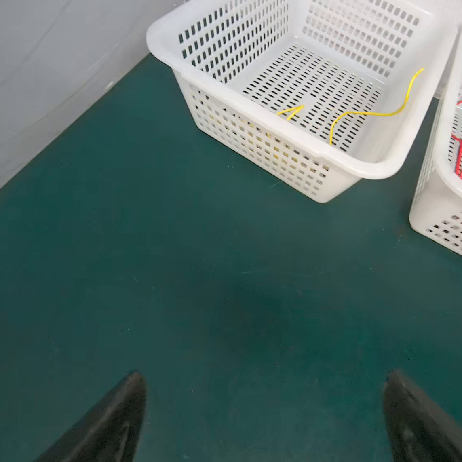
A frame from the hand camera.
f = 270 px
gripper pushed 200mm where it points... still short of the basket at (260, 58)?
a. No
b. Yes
b
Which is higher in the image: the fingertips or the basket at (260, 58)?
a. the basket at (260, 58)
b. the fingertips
a
